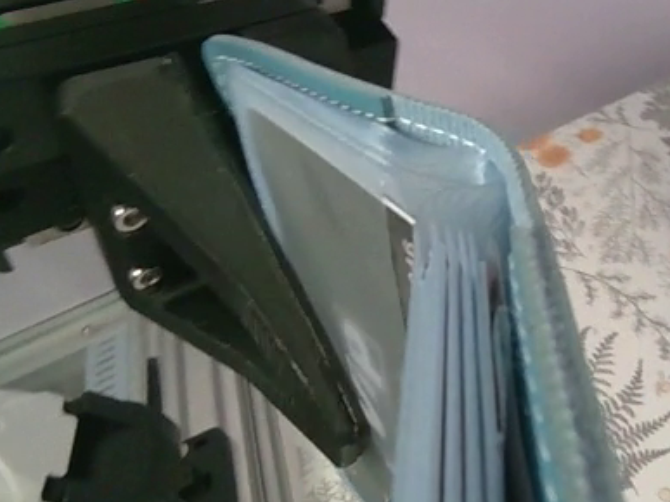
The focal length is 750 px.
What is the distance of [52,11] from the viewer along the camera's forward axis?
14.9 centimetres

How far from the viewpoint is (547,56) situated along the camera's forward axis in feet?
2.159

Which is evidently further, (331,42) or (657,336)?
(657,336)

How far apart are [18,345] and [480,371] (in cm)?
74.4

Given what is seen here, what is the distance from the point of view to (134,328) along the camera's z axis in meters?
0.705

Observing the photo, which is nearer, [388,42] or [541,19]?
[388,42]

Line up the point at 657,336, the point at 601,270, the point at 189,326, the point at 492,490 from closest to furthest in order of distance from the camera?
the point at 492,490 → the point at 189,326 → the point at 657,336 → the point at 601,270

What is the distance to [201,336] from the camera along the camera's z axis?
0.163m

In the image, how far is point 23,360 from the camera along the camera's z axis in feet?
2.402

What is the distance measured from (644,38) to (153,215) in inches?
25.41

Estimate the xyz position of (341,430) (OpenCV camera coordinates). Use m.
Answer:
(0.002, 0.031, 0.131)

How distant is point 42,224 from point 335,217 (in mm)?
90

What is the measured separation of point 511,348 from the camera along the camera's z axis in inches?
2.72

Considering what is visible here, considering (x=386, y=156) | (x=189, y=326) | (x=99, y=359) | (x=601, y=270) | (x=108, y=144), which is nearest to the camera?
(x=386, y=156)

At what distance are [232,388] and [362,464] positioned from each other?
47.9cm

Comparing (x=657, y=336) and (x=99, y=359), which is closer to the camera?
(x=657, y=336)

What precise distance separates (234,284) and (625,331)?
420 mm

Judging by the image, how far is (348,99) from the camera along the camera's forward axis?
99 millimetres

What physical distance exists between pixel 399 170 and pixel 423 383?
0.029m

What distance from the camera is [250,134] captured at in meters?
0.130

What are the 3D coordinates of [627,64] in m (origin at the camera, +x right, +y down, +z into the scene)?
(0.281, -0.180, 0.677)

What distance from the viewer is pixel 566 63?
2.186 feet

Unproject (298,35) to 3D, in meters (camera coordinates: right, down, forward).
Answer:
(-0.006, -0.042, 0.150)
